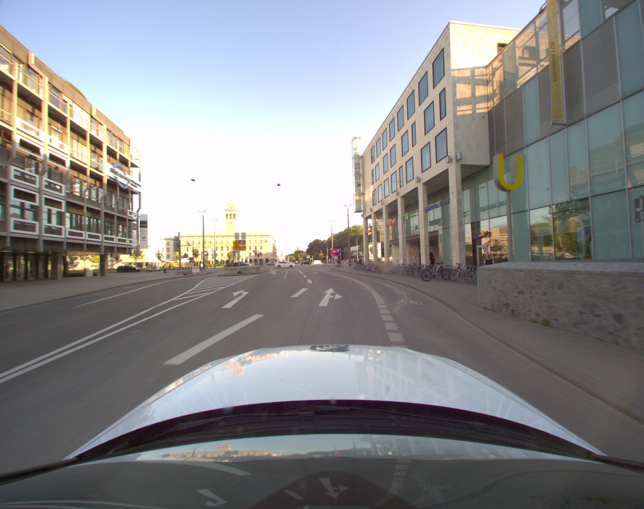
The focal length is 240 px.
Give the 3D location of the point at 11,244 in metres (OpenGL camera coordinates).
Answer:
(-24.34, 0.68, -18.63)

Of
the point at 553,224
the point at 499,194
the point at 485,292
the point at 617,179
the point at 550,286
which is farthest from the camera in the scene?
the point at 499,194

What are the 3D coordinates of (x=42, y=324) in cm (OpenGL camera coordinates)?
(-688, -172, -584)

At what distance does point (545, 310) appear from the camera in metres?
4.82

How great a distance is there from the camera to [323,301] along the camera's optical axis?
26.8ft

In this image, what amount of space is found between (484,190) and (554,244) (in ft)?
24.3

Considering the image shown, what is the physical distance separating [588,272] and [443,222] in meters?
24.8

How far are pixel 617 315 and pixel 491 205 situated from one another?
64.9 feet

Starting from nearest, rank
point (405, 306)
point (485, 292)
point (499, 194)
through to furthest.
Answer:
point (485, 292), point (405, 306), point (499, 194)

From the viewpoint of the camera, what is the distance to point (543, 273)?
483 centimetres

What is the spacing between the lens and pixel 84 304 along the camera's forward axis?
29.0ft

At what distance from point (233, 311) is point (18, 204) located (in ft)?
92.7

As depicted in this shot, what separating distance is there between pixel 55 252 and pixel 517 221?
45661 mm

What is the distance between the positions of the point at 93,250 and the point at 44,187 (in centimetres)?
942

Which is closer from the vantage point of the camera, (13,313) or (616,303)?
(616,303)

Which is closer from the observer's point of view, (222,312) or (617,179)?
(222,312)

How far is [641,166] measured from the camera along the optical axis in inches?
458

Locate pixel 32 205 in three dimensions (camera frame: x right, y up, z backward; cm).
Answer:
(-2477, 395, -2031)

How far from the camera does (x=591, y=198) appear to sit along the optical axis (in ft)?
44.6

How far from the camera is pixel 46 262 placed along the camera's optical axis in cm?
3016

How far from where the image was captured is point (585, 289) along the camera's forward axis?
4.15 m

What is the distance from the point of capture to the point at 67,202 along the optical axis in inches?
975

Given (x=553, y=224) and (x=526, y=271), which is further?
(x=553, y=224)
